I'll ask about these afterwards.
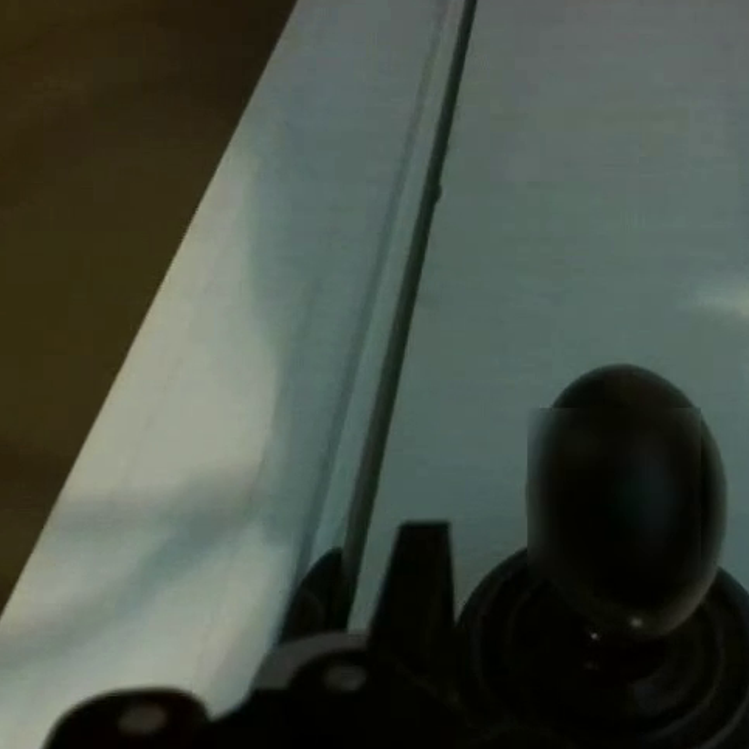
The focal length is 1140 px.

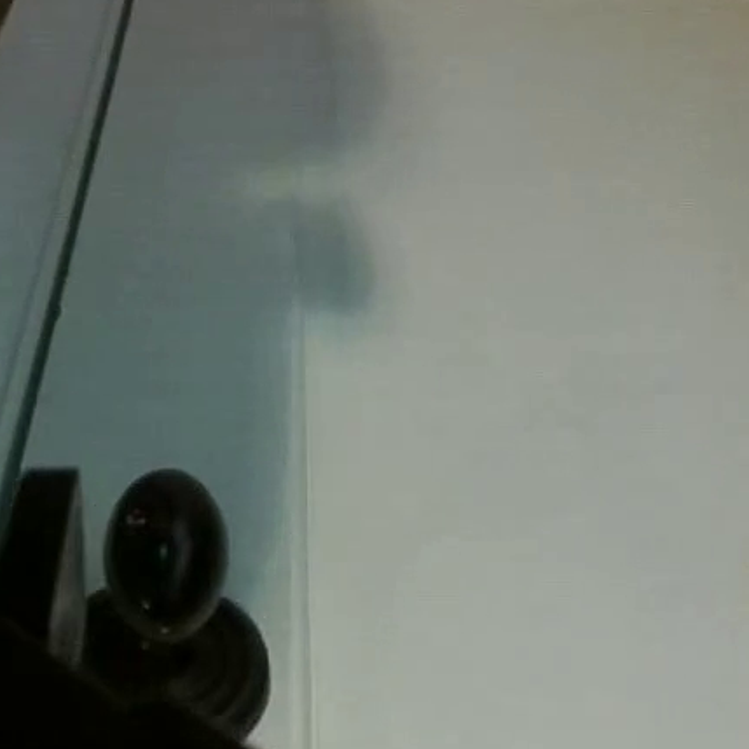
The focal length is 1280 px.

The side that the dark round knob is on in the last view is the left.
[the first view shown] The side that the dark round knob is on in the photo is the right.
